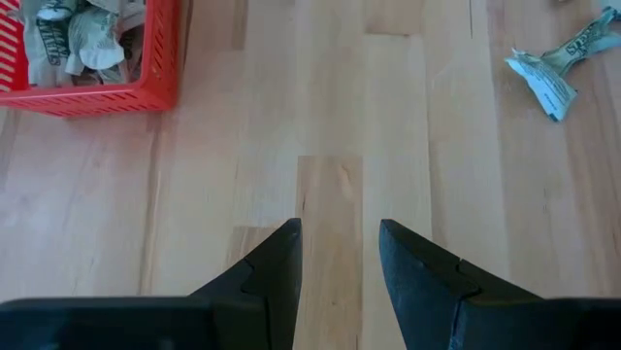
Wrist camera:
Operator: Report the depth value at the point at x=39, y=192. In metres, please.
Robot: 0.217 metres
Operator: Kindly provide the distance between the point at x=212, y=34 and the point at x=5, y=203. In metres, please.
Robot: 0.188 metres
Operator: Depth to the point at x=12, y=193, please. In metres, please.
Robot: 0.217 metres
